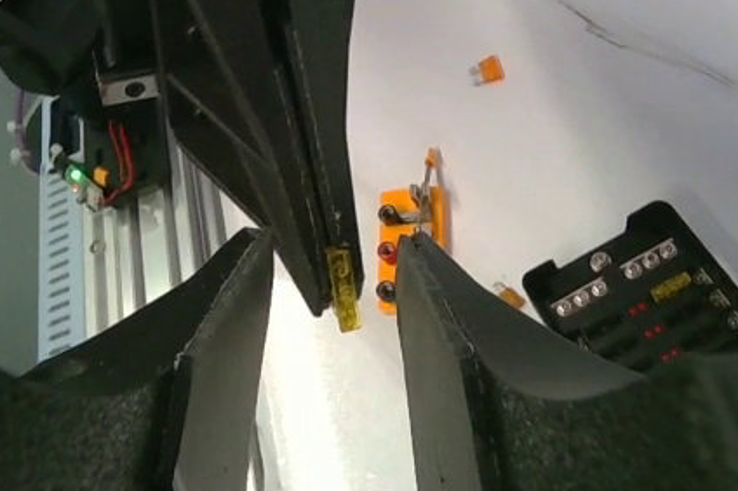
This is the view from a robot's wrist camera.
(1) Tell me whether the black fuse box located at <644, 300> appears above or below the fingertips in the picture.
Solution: Below
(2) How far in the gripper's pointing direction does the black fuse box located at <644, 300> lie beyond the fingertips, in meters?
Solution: 0.079 m
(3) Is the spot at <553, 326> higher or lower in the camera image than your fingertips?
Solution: Lower
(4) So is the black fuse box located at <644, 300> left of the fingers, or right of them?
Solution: Right
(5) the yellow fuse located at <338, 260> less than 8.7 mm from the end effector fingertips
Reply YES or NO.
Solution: NO
